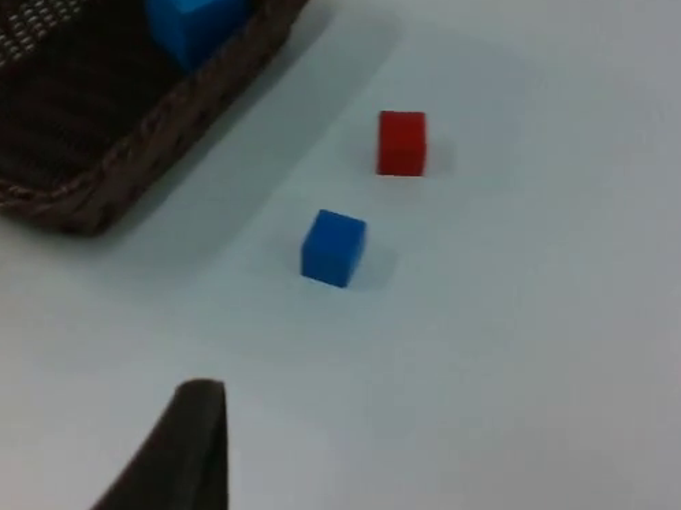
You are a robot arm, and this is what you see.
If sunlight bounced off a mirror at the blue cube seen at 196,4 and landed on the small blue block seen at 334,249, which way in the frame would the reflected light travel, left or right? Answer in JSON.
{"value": "right"}
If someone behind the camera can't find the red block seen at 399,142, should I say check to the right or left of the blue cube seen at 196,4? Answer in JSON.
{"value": "right"}
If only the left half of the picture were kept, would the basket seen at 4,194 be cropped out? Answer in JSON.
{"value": "no"}
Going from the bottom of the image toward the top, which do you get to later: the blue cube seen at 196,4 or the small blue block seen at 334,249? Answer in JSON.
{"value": "the blue cube"}
